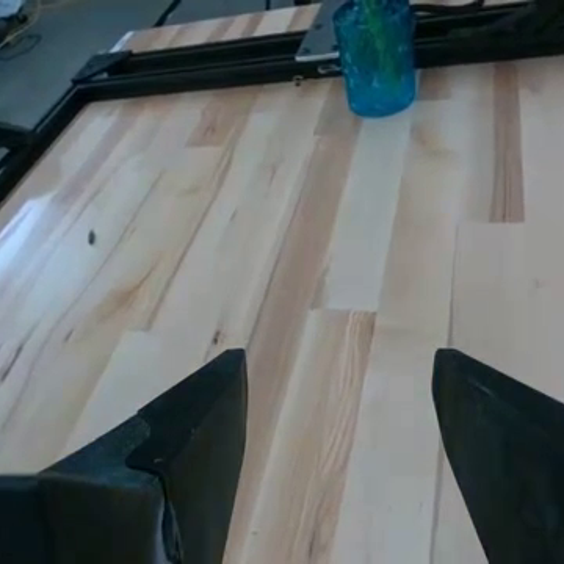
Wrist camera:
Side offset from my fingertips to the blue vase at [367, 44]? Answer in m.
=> 0.049m to the right
